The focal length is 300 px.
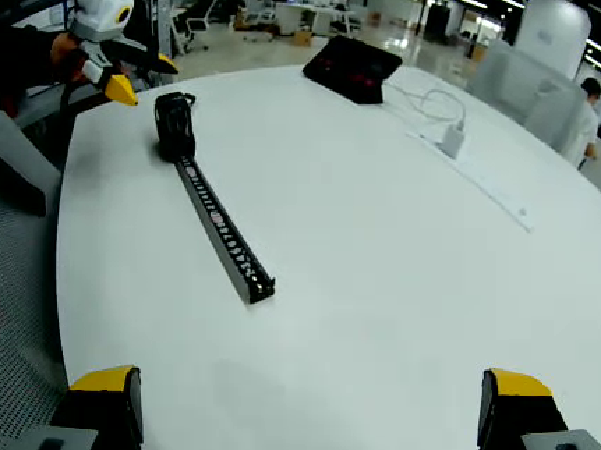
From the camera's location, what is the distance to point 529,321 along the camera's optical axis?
24.7 cm

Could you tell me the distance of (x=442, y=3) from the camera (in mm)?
4047

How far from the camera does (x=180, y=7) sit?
10.154 ft

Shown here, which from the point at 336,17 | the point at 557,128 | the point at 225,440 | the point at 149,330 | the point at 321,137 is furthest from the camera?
the point at 336,17

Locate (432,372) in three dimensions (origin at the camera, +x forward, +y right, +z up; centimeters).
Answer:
(20.9, 11.1, -12.5)

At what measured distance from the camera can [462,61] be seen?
3960 mm

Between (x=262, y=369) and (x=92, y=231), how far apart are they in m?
0.245

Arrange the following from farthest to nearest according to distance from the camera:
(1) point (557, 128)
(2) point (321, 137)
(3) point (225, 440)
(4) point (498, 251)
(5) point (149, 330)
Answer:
(1) point (557, 128)
(2) point (321, 137)
(4) point (498, 251)
(5) point (149, 330)
(3) point (225, 440)

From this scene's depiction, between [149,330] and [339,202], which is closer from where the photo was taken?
[149,330]

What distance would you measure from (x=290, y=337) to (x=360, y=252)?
0.381ft

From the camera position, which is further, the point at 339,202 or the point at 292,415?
the point at 339,202

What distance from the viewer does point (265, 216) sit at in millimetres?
317

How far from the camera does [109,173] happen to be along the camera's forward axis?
35.3 centimetres

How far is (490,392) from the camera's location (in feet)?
0.215

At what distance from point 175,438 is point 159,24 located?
46.45 inches

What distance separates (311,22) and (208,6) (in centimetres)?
154.7

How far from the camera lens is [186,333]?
21.6 cm

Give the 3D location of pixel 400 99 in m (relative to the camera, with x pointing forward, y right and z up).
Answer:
(0.647, 0.243, 0.308)

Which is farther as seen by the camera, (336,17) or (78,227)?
(336,17)

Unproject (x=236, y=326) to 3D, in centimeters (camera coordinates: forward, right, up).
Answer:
(22.7, -5.3, -8.3)

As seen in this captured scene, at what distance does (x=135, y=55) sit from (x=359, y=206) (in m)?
0.385

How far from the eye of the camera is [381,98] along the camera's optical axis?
0.589m

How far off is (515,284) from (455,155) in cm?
26.5
